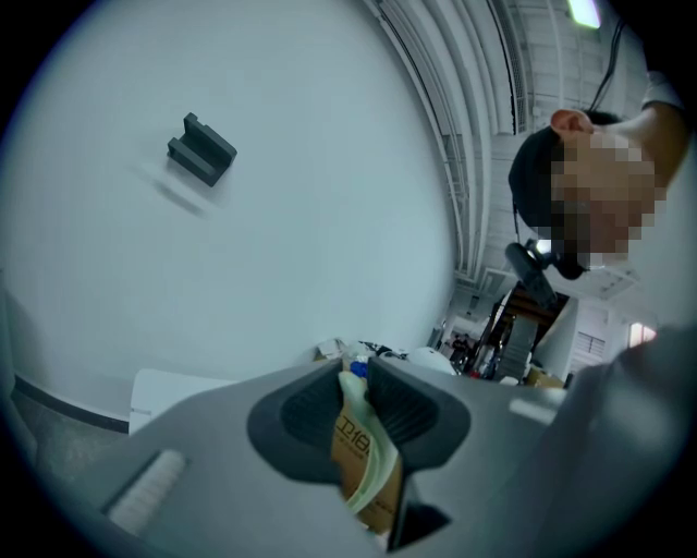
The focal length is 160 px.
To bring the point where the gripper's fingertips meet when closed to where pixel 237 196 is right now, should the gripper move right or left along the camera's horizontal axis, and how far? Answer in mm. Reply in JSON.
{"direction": "left", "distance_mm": 352}

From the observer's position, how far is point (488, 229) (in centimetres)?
221.8

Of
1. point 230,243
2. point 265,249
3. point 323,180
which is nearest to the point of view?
point 230,243

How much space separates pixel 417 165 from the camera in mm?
1120

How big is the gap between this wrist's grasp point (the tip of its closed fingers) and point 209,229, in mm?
537

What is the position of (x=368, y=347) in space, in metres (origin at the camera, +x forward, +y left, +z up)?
(0.976, -0.110, -0.425)

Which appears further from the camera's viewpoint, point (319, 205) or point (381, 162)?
point (381, 162)

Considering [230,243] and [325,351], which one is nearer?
[230,243]

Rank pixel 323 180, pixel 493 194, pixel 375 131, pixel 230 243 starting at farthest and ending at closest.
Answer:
pixel 493 194 → pixel 375 131 → pixel 323 180 → pixel 230 243

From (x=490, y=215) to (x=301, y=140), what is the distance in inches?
108.81

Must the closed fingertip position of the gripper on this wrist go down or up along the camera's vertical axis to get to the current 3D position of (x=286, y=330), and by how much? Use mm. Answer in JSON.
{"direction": "down", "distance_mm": 169}

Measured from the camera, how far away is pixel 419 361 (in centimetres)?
70.2

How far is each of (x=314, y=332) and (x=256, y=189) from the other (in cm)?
65.7

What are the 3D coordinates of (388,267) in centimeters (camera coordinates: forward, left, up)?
(113.3, -26.1, 7.9)

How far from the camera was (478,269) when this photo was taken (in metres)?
2.792

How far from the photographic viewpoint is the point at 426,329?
8.521 ft

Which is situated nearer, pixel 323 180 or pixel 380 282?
pixel 323 180

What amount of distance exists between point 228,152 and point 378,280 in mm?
982

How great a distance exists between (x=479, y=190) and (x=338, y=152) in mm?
1786

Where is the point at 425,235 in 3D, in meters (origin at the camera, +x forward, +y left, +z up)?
(1.518, -0.733, 0.423)

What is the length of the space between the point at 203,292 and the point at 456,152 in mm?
2138

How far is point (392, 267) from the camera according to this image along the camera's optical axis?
1.176 meters

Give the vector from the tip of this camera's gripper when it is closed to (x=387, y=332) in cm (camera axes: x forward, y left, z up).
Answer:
(130.1, -31.5, -43.0)

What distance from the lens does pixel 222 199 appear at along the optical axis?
387mm

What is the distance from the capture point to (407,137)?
944 mm

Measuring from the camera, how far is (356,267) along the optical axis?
889 millimetres

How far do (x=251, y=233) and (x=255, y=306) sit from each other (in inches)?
10.09
